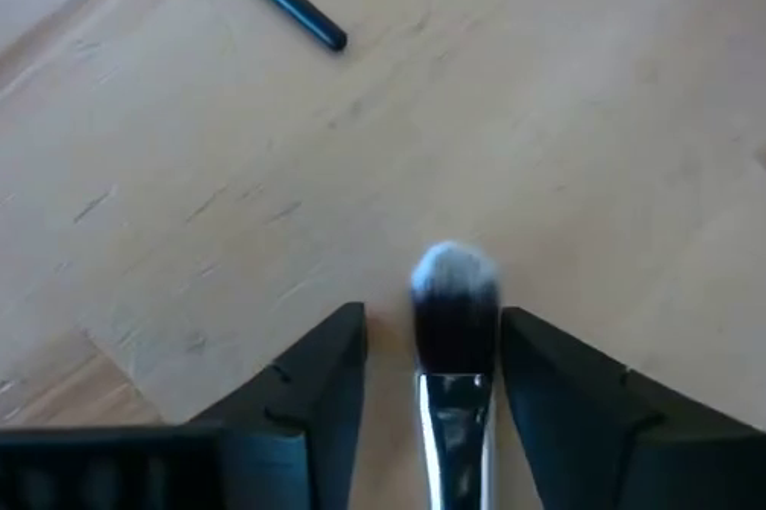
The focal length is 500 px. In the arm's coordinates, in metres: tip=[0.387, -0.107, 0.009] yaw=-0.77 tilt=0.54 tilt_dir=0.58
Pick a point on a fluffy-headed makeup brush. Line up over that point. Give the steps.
Fluffy-headed makeup brush: at (456, 300)
Where the gripper would land: (436, 326)
Offset right in the image ≈ 0.002 m
Offset up in the image ≈ 0.006 m
Image right, in the arm's axes = (cos(yaw), sin(yaw)) = (cos(-0.77), sin(-0.77)) = (0.718, -0.696)
Image up, in the arm's axes = (-sin(yaw), cos(yaw)) = (0.696, 0.718)
Move = offset right · image right + offset up · image up = 0.002 · (0.718, -0.696) + 0.006 · (0.696, 0.718) = (0.006, 0.003) m
New position = tip + move = (0.387, -0.107) + (0.006, 0.003) = (0.393, -0.104) m
Distance to move = √(0.006² + 0.003²) = 0.007 m
Lined up to begin with (within 0.02 m)? 0.007 < 0.02, so yes
